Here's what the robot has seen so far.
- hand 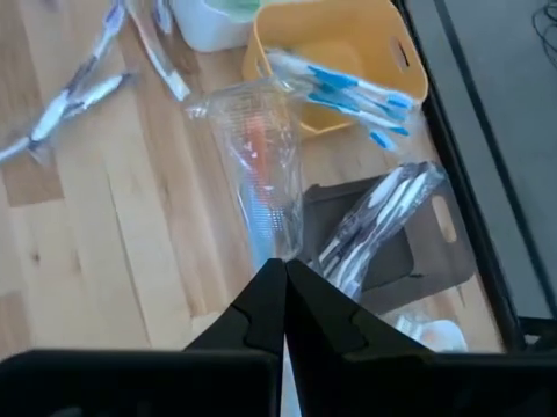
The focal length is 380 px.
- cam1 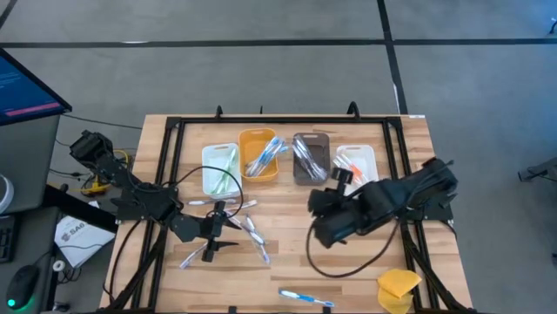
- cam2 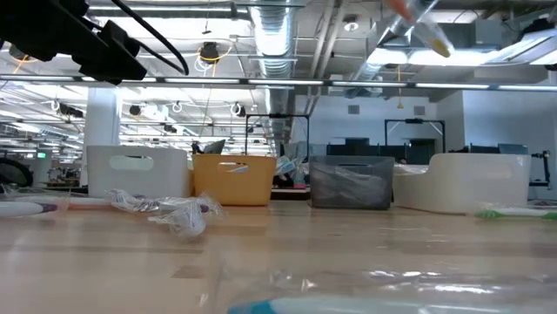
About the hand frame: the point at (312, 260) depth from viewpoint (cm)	42.9
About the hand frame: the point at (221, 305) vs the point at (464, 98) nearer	point at (221, 305)
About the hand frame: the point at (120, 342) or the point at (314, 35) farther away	point at (314, 35)
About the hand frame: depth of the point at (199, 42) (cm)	41.5
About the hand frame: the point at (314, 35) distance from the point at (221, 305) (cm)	33.3
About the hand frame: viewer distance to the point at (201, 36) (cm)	40.6
